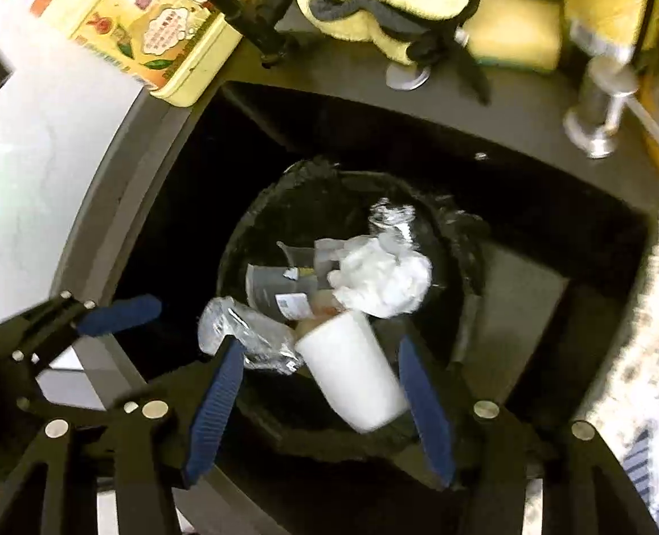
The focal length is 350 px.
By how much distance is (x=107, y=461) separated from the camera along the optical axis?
62 mm

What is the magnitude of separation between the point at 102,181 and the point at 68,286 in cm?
14.0

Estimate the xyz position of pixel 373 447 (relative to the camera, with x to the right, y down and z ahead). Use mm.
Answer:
(34, 135, 238)

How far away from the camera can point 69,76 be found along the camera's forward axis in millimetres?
253

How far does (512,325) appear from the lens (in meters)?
0.326

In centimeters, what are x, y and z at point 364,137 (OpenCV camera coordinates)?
(3.1, -11.3, 29.0)

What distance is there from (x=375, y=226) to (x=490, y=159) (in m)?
0.112

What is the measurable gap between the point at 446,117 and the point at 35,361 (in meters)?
0.300

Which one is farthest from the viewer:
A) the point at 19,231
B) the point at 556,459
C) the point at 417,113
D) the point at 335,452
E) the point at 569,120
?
the point at 19,231

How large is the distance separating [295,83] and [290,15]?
0.327 ft

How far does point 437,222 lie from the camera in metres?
0.259

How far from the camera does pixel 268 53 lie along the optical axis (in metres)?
0.289

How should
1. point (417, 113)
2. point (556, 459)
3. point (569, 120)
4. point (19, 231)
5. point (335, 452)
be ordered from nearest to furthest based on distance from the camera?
point (556, 459) → point (569, 120) → point (417, 113) → point (335, 452) → point (19, 231)

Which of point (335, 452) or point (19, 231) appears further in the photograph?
point (19, 231)

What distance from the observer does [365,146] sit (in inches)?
12.00

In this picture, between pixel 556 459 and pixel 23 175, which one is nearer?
pixel 556 459

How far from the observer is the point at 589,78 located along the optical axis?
0.405ft

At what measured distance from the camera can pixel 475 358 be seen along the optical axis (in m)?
0.338

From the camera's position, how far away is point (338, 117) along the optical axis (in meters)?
0.283

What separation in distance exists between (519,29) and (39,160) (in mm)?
462

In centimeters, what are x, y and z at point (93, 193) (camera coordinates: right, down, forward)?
(-27.7, -8.6, 33.8)

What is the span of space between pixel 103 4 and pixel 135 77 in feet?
0.297

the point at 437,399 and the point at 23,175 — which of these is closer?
the point at 437,399
